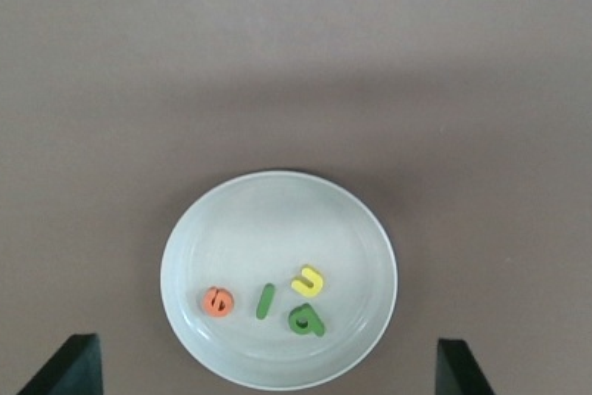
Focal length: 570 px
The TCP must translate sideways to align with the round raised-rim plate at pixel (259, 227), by 3 cm to the left.
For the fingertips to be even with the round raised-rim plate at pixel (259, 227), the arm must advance 32 cm.
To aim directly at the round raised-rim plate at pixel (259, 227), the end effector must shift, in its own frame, down.
